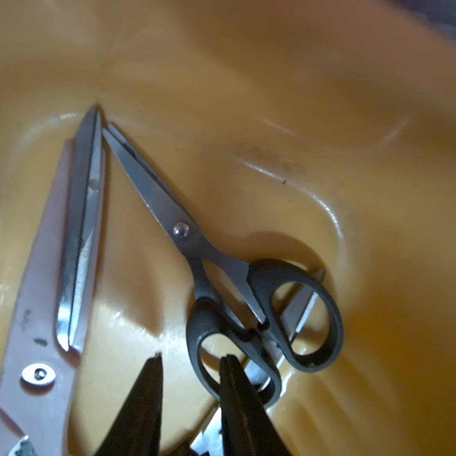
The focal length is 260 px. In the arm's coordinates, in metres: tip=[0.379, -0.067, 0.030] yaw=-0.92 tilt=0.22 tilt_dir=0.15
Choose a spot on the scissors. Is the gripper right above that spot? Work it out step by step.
Scissors: pixel (26, 430)
Going straight down, the gripper lands at: (188, 344)
Error right in the image ≈ -0.062 m
Error up in the image ≈ -0.022 m
Image right, in the arm's axes = (cos(yaw), sin(yaw)) = (cos(-0.92), sin(-0.92)) = (0.606, -0.796)
Image up, in the arm's axes = (-sin(yaw), cos(yaw)) = (0.796, 0.606)
Move = error right × image right + error up × image up = -0.062 × (0.606, -0.796) + (-0.022) × (0.796, 0.606) = (-0.055, 0.036) m
Target = tip + move = (0.379, -0.067) + (-0.055, 0.036) = (0.324, -0.031) m
Length of the move = √((-0.055)² + 0.036²) = 0.066 m
Lined up (within 0.02 m)? 0.066 ≥ 0.02, so no
